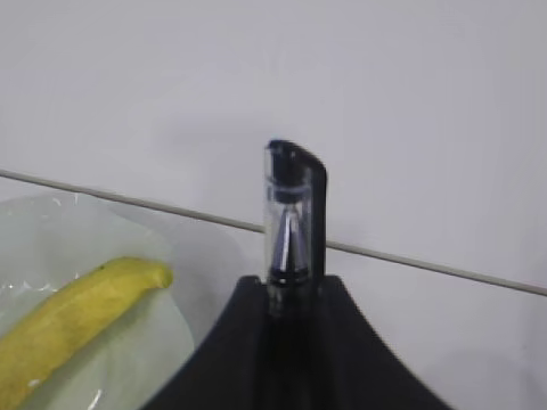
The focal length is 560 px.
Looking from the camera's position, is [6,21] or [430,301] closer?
[430,301]

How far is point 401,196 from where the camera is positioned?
433 mm

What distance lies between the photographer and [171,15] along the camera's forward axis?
562 millimetres

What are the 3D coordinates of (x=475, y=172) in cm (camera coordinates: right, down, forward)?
(15.9, -2.6, 43.6)

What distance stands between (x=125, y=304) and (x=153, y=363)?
46 millimetres

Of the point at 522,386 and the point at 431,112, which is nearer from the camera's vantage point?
the point at 522,386

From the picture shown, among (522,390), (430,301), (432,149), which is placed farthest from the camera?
(432,149)

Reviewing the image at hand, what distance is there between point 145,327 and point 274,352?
29.1 cm

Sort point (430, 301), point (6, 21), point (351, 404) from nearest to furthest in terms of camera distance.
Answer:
point (351, 404) → point (430, 301) → point (6, 21)

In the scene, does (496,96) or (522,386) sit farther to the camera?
(496,96)

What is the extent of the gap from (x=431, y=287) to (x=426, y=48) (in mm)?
234

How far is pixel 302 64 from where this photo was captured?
0.51 metres

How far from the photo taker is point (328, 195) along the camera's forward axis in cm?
44.0

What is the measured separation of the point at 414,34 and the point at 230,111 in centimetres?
18.8

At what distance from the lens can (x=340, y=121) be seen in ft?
1.56

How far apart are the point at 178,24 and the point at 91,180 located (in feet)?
0.62

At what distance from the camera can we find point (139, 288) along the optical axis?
35.3 centimetres

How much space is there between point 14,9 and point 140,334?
0.40m

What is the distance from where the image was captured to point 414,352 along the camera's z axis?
37.3 cm

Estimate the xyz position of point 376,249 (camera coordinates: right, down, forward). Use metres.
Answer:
(0.076, 0.033, 0.413)

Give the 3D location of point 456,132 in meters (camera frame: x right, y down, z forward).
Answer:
(0.151, -0.060, 0.457)

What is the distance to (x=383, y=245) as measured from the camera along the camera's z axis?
0.41 metres

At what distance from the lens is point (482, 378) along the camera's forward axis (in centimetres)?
36.0
